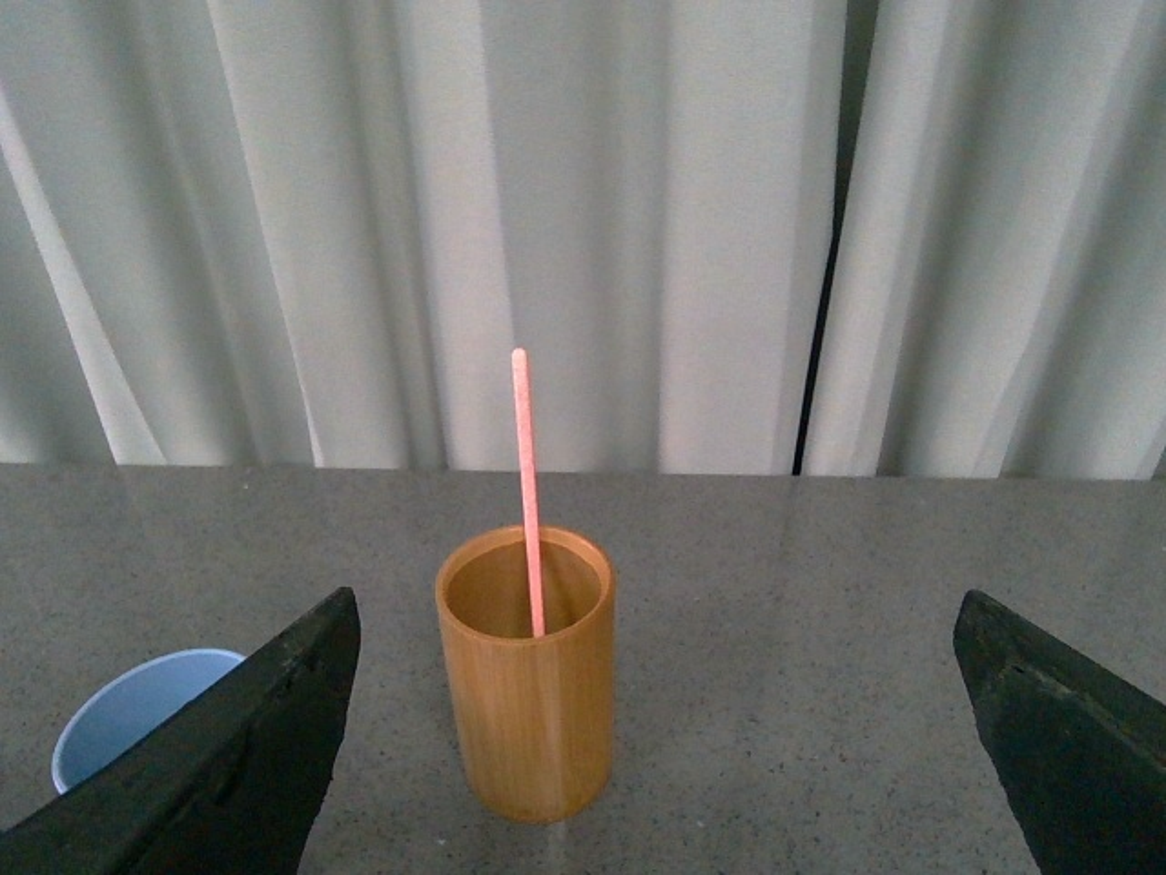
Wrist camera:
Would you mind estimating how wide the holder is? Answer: Around 77 millimeters across.
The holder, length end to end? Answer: It's 129 millimeters long.
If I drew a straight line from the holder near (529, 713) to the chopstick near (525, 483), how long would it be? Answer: Estimated: 105 millimeters.
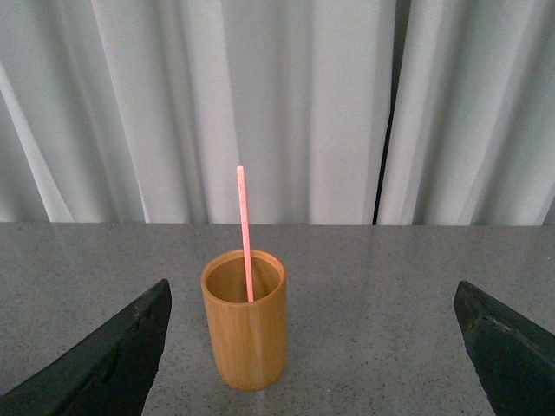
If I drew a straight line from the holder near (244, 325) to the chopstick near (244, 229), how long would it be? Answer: Estimated: 93 millimeters.
